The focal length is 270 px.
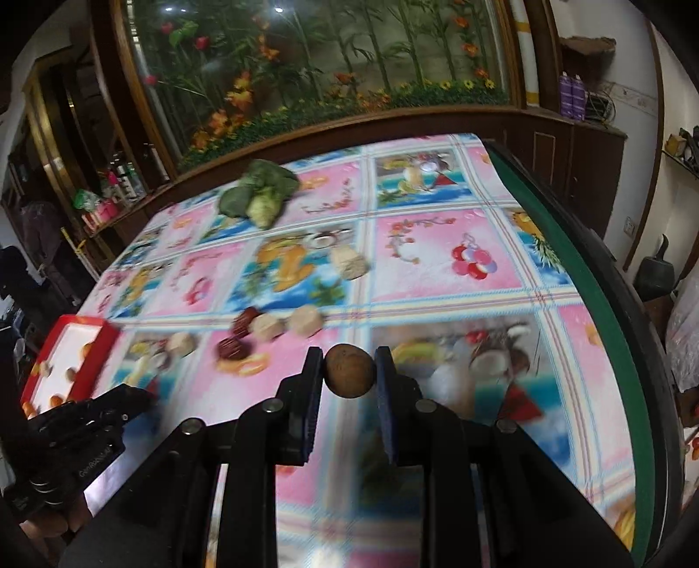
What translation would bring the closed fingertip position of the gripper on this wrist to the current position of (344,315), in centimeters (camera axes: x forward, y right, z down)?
(7.3, -0.3, -1.6)

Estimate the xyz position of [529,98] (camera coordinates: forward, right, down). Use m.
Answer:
(0.808, 0.872, -0.903)

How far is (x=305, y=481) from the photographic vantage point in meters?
0.120

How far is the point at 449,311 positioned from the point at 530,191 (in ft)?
0.774

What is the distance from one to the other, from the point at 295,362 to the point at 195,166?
1434mm

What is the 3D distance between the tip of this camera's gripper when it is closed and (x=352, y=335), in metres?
0.058

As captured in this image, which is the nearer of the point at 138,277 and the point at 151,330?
the point at 151,330

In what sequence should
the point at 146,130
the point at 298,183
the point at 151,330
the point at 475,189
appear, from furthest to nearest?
the point at 146,130 > the point at 298,183 > the point at 475,189 > the point at 151,330

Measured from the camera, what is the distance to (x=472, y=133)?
2.939 feet

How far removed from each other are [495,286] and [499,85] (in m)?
1.169

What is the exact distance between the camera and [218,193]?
1.545 feet

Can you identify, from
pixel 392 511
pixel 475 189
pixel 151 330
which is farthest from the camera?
pixel 475 189

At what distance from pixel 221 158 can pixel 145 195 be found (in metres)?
0.633

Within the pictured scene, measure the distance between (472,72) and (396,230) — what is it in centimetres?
111.5

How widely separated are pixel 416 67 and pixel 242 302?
1.188 meters

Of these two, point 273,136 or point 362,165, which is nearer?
point 362,165

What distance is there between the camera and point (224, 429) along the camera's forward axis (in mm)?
65

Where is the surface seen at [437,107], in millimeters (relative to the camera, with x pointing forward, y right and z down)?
(870, 369, -734)

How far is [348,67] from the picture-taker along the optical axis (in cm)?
86.1

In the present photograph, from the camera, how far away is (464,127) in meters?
0.886

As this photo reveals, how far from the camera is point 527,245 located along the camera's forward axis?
0.674ft

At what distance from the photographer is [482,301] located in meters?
0.178

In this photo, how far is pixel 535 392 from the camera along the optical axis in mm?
121

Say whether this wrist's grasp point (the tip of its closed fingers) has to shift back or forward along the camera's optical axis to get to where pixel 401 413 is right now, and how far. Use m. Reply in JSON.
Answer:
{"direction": "back", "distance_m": 0.059}

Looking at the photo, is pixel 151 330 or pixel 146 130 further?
pixel 146 130

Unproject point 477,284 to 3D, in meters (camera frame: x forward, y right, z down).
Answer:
(0.191, 0.102, -0.003)

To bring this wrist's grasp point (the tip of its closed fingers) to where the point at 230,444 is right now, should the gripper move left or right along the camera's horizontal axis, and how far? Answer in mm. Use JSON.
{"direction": "left", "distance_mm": 33}
